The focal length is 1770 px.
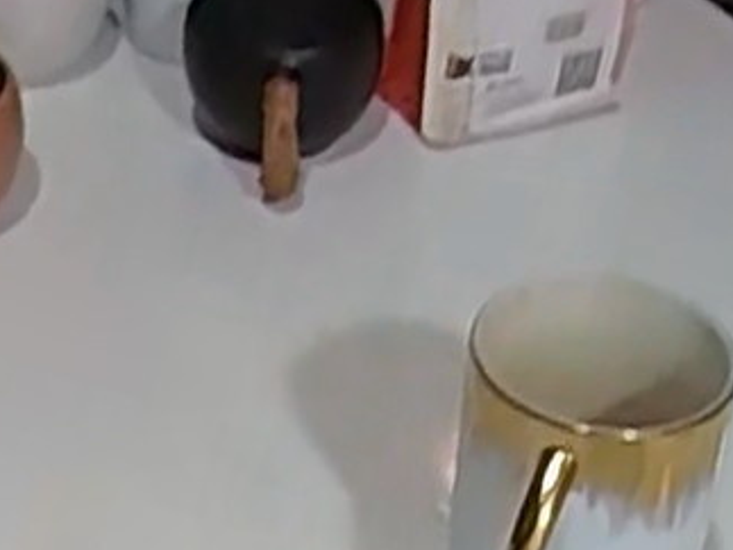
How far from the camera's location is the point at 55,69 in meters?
0.787

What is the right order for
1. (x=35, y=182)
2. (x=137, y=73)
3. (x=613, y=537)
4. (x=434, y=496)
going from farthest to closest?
(x=137, y=73) → (x=35, y=182) → (x=434, y=496) → (x=613, y=537)

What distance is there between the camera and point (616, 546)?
1.575 feet

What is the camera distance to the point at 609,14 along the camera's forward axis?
0.773 meters

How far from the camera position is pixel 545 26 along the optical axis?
768mm

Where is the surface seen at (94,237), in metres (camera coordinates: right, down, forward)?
(-0.114, -0.016, 0.736)

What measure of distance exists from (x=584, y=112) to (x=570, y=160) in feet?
0.104

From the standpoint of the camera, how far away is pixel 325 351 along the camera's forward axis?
667 millimetres

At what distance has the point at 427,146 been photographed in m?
0.769

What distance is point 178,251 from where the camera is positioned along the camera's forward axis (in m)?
0.733

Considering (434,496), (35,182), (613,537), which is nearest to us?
(613,537)

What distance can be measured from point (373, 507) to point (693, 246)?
0.697 ft

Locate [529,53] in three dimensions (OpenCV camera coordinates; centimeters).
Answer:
(7.0, -9.5, 77.5)

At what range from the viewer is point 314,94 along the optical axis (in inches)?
28.61

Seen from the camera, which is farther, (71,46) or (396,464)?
(71,46)

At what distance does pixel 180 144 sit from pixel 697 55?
0.855ft

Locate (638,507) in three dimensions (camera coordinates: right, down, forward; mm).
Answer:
(71, 61, 472)

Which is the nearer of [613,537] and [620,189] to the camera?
[613,537]

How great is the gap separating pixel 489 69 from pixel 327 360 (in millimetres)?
174

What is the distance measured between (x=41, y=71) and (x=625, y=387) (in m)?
0.369

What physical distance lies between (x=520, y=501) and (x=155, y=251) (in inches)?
11.54

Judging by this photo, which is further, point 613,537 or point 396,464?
point 396,464

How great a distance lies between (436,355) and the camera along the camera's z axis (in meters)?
0.643
